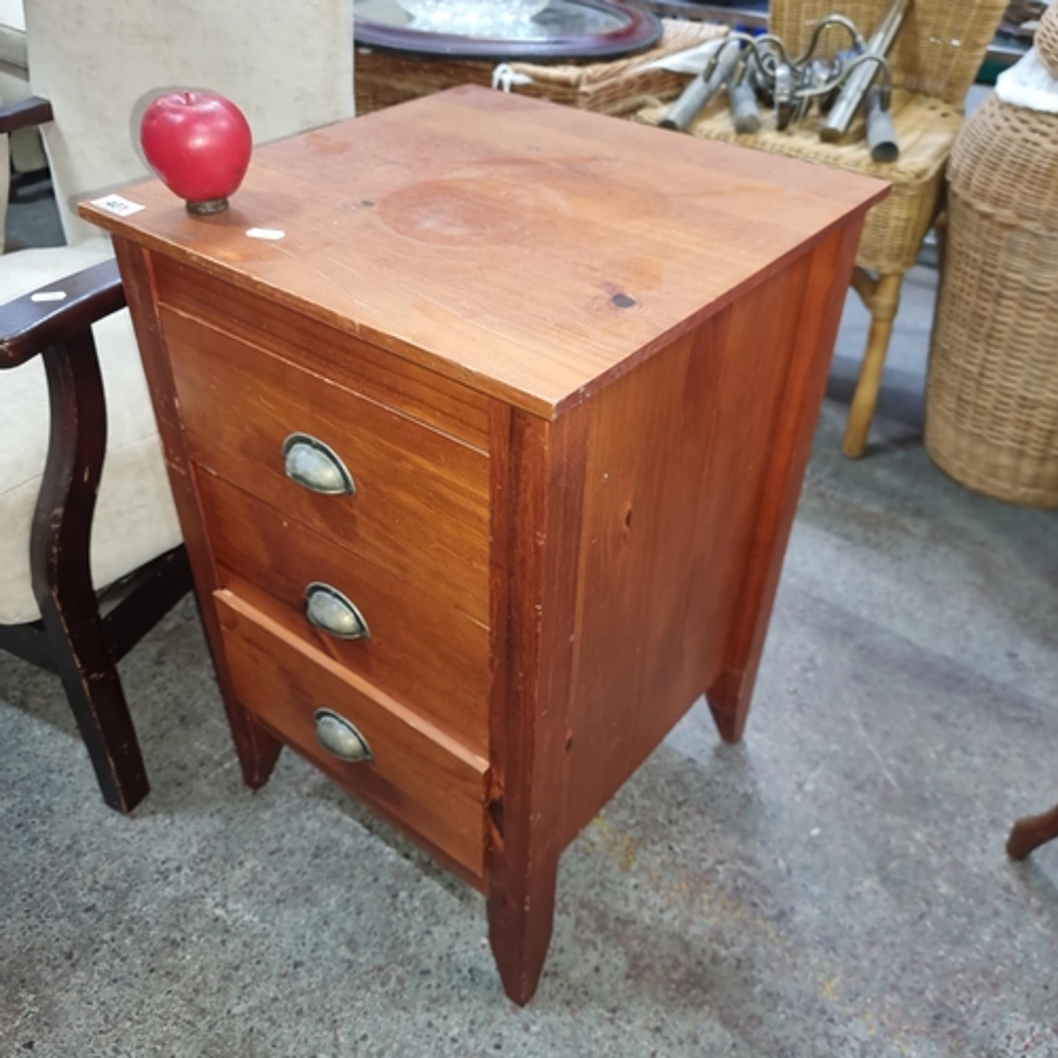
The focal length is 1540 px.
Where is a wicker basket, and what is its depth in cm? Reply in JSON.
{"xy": [542, 79], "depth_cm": 191.8}
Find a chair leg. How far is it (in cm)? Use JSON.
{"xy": [73, 568], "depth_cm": 133.8}
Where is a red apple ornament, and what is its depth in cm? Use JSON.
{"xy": [197, 147], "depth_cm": 108.5}
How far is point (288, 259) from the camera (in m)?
1.078
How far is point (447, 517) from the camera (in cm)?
107.6
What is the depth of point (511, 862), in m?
1.231
